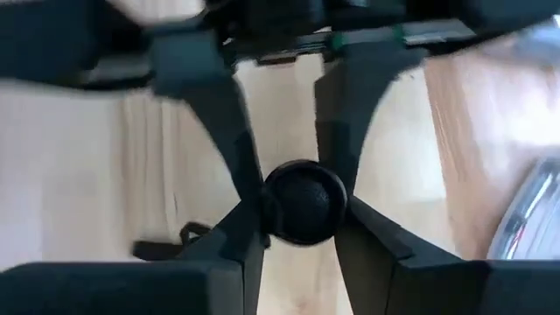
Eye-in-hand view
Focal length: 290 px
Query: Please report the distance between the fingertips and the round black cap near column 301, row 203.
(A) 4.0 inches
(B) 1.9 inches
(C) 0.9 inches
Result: (C) 0.9 inches
